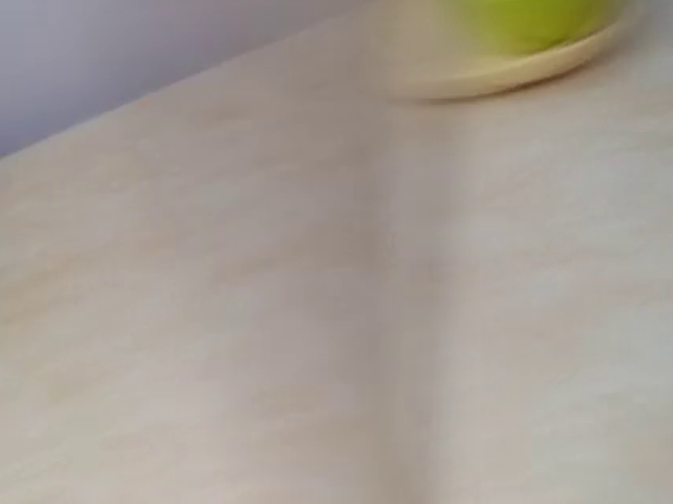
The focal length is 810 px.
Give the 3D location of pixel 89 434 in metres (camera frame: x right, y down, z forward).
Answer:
(-0.115, 0.085, 0.362)

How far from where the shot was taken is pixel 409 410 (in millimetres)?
327

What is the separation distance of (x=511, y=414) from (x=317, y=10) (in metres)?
0.510

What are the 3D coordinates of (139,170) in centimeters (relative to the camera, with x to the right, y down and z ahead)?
(-13.9, -5.8, 56.1)

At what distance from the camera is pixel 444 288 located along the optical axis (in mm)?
381

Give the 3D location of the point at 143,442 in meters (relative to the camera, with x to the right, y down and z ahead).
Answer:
(-0.086, 0.085, 0.349)

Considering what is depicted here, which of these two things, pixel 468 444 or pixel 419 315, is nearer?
pixel 468 444

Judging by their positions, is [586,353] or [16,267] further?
[16,267]

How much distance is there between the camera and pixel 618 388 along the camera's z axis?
30.8 cm

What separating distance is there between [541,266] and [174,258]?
208 millimetres

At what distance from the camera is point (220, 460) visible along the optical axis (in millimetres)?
331

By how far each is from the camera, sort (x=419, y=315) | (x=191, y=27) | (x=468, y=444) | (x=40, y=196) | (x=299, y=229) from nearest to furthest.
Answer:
(x=468, y=444) < (x=419, y=315) < (x=299, y=229) < (x=40, y=196) < (x=191, y=27)

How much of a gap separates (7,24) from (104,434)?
423 mm

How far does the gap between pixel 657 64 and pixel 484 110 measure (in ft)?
0.386

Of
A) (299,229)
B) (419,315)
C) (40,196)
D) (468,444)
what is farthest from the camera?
(40,196)

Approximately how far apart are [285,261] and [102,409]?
0.124 metres

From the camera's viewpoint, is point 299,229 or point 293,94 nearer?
point 299,229

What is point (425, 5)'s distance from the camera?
24.58 inches

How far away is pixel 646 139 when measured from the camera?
1.430 ft

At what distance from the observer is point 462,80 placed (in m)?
0.515

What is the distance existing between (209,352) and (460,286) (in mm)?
124

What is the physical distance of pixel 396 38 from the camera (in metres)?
0.604

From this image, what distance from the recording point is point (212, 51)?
2.332 ft
